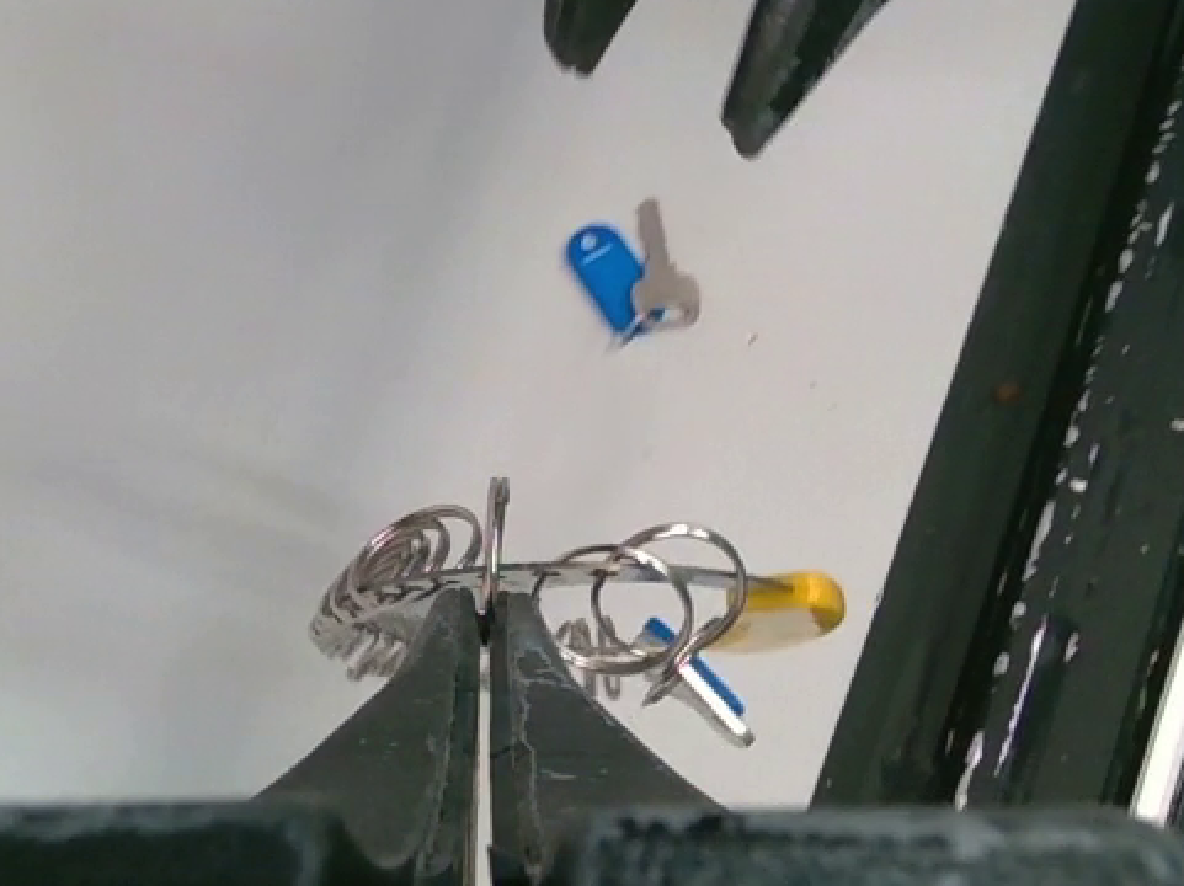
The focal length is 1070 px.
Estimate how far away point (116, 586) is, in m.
0.406
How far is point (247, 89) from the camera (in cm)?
44.7
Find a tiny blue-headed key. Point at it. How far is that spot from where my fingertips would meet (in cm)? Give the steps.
Where the fingertips would meet: pixel (485, 612), depth ≈ 14.9 cm
Tiny blue-headed key: pixel (604, 259), depth ≈ 39.6 cm
Ahead = object depth - fingertip depth = 39.6 - 14.9 = 24.7 cm
Right of the fingertips ≈ 4.1 cm
Down from the fingertips ≈ -10.3 cm
Distance = √(ahead² + right² + down²) = √(24.7² + 4.1² + (-10.3)²) = 27.1 cm
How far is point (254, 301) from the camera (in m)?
0.423
